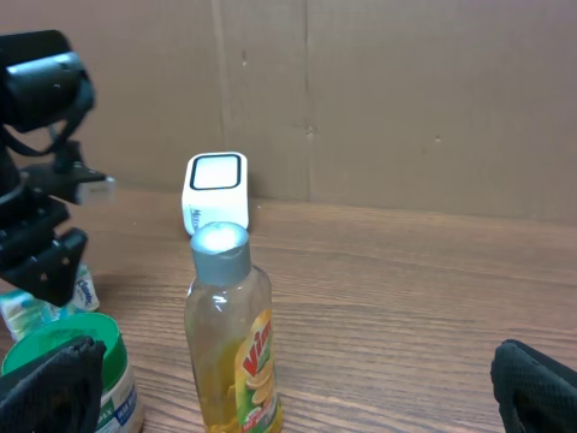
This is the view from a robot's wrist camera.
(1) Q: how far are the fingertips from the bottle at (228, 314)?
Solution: The bottle at (228, 314) is 125 millimeters away.
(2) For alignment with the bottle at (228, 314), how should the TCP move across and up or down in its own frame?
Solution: It's 43 millimeters to the left and 66 millimeters down.
